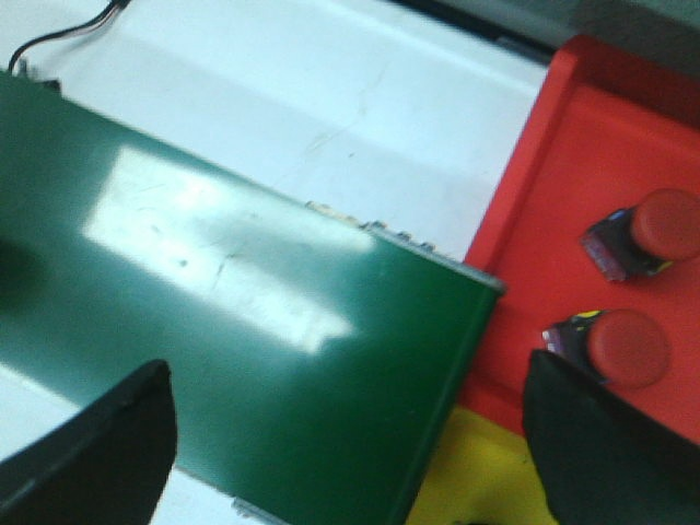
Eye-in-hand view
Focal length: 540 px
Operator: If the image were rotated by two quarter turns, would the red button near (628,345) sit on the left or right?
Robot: Left.
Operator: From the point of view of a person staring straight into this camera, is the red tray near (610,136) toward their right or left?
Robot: Left.
